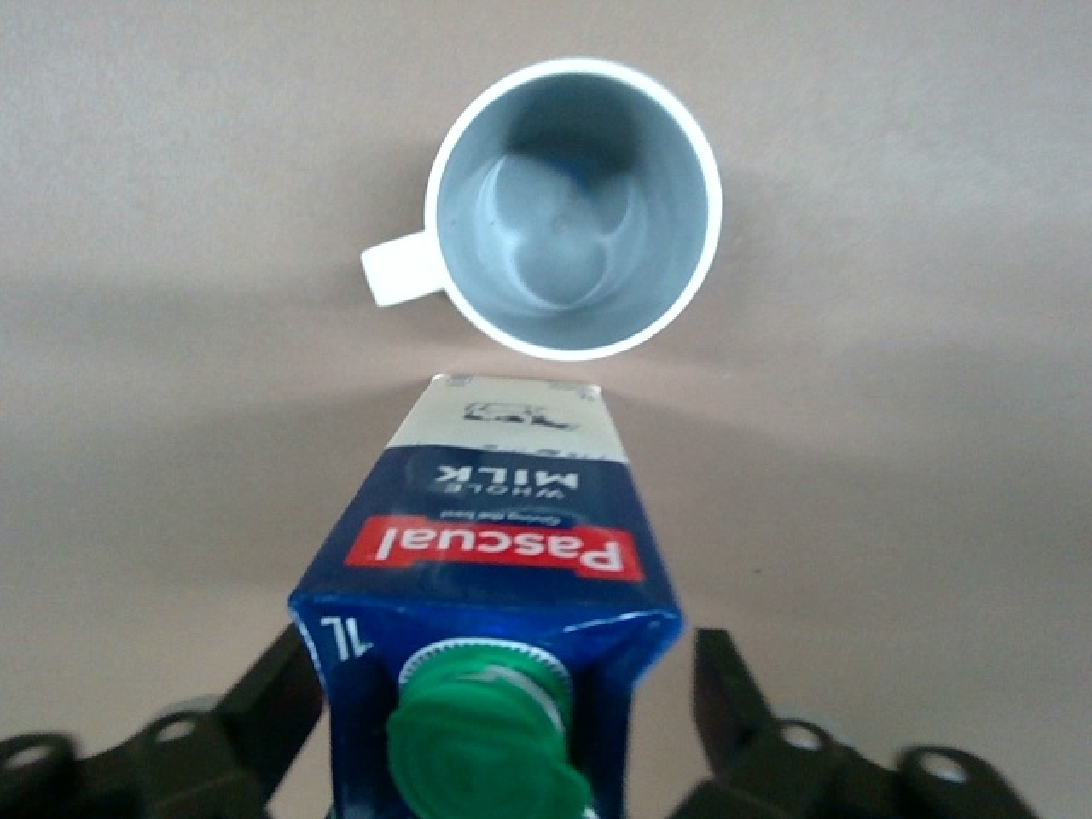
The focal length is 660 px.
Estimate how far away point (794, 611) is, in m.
0.328
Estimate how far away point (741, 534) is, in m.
0.316
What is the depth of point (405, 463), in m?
0.180
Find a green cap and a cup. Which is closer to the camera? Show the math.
Green cap: at (480, 720), depth ~ 11.0 cm
Cup: at (574, 205), depth ~ 27.3 cm
Comparison: 11.0 < 27.3
Answer: green cap
